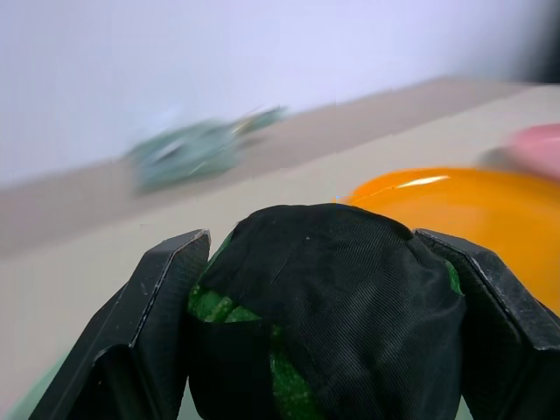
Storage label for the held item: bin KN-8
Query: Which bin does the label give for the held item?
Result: The label gives bin KN-8.
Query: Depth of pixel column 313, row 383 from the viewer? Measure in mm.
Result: 54 mm from the camera.
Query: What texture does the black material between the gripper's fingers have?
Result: It looks like wrinkled fabric with a fine woven texture.
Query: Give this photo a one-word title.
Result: Grasp
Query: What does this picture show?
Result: A black gripper holds a bundle of black fabric with green showing at its edges, above a pale surface with an orange dish, a pink item and a blurry greenish object behind it.
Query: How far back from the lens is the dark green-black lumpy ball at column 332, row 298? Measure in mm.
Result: It's 62 mm away.
